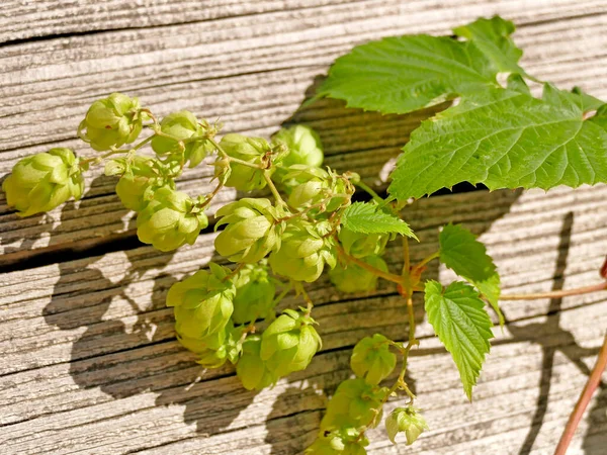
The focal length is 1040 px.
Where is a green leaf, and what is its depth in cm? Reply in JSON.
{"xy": [423, 68], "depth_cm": 38.7}
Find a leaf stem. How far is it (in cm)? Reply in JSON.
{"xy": [369, 267], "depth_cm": 35.4}
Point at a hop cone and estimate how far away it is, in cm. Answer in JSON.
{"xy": [202, 307], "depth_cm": 32.7}
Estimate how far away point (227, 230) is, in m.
0.314
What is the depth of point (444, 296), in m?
0.356
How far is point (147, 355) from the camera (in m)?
0.358
